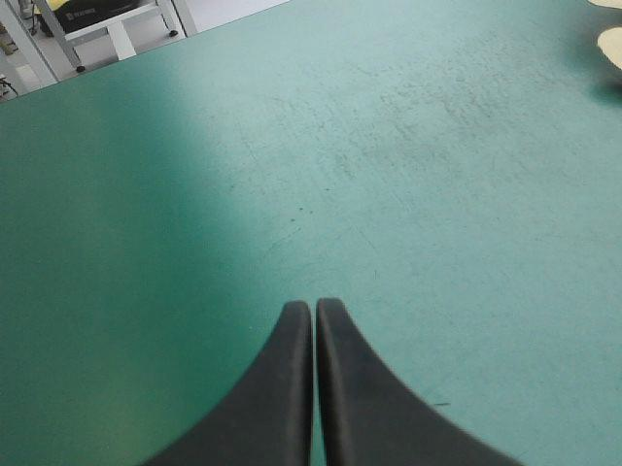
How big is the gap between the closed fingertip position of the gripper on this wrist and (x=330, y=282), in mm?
218

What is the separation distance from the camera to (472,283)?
0.31 metres

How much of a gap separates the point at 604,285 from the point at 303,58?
0.41 m

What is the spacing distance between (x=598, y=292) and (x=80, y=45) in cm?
300.5

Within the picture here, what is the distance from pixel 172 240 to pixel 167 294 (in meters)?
0.06

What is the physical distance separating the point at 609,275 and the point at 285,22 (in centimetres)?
51.4

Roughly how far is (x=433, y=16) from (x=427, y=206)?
1.065 ft

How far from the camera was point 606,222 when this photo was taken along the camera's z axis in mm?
328

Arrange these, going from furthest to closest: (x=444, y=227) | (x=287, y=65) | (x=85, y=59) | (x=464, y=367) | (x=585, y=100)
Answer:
(x=85, y=59), (x=287, y=65), (x=585, y=100), (x=444, y=227), (x=464, y=367)

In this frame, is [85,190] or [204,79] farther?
[204,79]

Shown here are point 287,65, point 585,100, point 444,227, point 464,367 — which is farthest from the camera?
point 287,65

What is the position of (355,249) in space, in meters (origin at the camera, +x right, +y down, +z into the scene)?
(0.035, 0.030, 0.354)

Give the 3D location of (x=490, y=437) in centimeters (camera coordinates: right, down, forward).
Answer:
(9.4, 11.7, 24.9)

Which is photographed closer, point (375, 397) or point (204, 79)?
point (375, 397)

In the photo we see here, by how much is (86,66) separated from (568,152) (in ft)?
9.15

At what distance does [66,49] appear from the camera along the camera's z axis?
2581 millimetres

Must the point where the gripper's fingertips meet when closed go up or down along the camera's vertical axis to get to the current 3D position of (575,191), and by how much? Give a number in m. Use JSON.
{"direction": "up", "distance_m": 0.044}

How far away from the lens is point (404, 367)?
0.28m

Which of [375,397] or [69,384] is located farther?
[69,384]

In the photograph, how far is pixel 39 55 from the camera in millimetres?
1695

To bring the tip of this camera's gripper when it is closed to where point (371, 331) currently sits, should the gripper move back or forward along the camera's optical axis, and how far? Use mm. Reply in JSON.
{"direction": "forward", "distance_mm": 184}

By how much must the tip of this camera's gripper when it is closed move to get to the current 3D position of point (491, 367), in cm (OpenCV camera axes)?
(10.2, 5.8, 15.4)

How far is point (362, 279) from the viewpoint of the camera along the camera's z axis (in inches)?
13.12

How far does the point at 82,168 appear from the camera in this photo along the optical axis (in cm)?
50.2

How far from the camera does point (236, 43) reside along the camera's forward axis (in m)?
0.65

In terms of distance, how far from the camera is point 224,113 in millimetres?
526

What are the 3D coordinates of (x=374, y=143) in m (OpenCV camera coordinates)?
(0.062, -0.060, 0.439)
